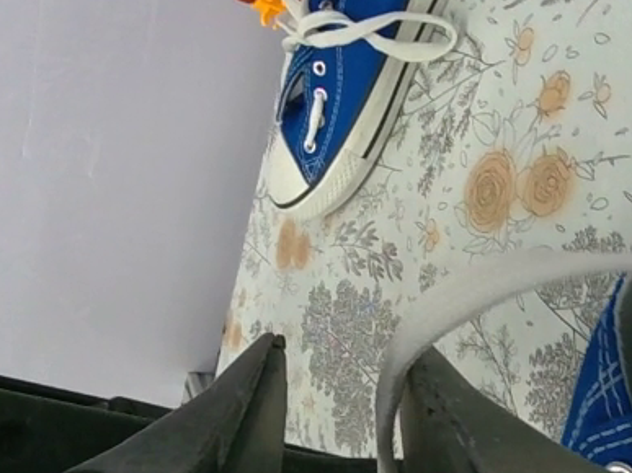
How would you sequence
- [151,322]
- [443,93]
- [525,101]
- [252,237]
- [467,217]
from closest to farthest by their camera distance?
[525,101] → [467,217] → [443,93] → [252,237] → [151,322]

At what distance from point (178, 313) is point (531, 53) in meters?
0.59

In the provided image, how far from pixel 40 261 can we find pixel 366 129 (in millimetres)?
463

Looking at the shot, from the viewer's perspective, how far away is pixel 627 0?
0.27 meters

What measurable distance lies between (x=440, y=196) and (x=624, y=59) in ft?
0.43

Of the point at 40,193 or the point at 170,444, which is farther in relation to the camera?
the point at 40,193

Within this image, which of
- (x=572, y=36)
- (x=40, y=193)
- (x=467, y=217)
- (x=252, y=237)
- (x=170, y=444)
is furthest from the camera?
(x=40, y=193)

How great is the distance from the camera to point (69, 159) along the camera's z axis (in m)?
0.73

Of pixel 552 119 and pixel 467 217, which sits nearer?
pixel 552 119

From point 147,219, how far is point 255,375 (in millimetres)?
684

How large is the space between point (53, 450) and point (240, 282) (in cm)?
55.8

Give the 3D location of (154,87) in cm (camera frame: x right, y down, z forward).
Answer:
(-16.5, -15.3, 73.6)

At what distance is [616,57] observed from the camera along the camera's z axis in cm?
26.7

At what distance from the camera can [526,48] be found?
32.1cm

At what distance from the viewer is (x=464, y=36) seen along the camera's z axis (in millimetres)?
374

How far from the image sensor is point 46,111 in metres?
0.71

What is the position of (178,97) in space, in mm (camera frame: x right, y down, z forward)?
(-142, -145, 747)

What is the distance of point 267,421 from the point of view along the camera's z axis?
122mm

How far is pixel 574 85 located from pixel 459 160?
0.08m

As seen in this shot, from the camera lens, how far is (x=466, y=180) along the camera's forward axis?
352 millimetres

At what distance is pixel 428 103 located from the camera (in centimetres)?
39.9

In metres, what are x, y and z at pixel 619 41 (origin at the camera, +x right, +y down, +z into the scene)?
(0.117, -0.075, 0.268)

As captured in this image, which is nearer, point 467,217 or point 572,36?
point 572,36
